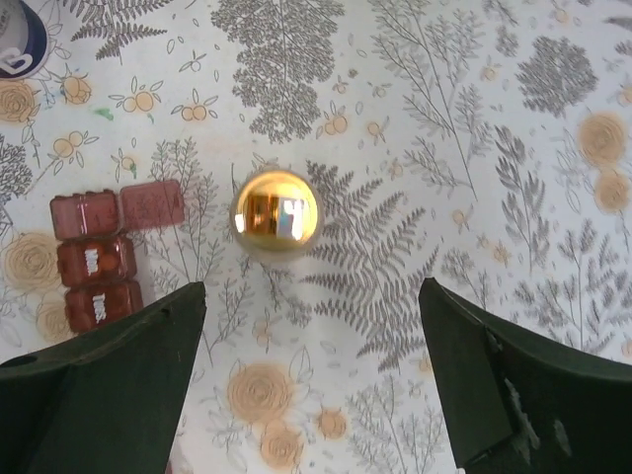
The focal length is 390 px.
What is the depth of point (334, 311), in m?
0.27
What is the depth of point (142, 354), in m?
0.10
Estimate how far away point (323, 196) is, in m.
0.27
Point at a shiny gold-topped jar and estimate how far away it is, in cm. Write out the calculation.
Pixel: (277, 216)
Edges: (245, 249), (309, 184)
Size in the image = √((309 - 245)² + (249 - 184)²) = 91 px
Physical size ≈ 4.1 cm
Distance = focal length × physical size / size in the image = 390 × 4.1 / 91 = 17.6 cm
